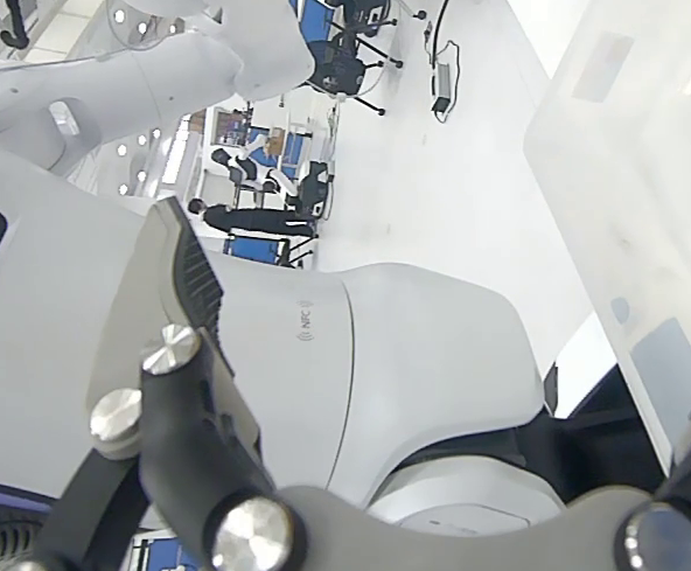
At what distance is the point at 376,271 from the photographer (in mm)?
560

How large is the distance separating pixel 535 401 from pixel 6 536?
0.419 metres

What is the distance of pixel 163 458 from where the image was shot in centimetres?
8.2

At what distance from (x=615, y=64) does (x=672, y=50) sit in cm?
4.9

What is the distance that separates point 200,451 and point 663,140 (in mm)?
427

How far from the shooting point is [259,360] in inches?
18.65

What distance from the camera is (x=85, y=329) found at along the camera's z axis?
0.416 meters

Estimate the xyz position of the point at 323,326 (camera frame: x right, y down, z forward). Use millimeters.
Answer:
(-10, 32, 502)

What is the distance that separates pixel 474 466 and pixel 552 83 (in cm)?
33.0

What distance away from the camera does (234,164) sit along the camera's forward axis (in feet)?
14.358

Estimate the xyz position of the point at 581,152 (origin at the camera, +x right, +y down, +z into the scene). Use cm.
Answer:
(20.8, -11.2, 44.2)

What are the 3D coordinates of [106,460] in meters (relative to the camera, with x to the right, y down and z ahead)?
(-0.033, 0.024, 0.093)

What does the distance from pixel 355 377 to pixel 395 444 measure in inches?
2.41

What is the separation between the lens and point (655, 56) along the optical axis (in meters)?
0.384

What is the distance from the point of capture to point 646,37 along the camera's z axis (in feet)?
1.213

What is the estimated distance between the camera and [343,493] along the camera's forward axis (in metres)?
0.490

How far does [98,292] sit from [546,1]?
1.712ft

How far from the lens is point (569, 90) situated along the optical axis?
1.312 ft
